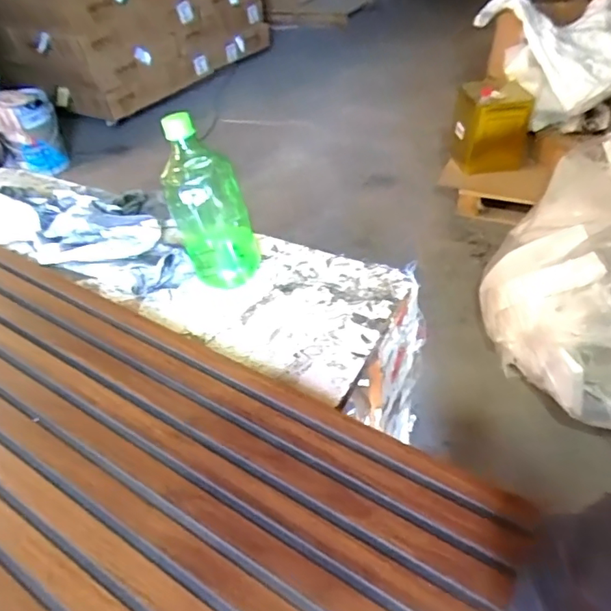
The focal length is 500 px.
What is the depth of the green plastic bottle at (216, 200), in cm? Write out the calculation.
Opposite edges: (174, 113), (235, 288)
True span: about 21.4 cm
Apparent span = sqrt((235 - 174)^2 + (288 - 113)^2) = 185 px
Depth = focal length * true span / apparent span = 500 * 21.4 / 185 = 57.8 cm
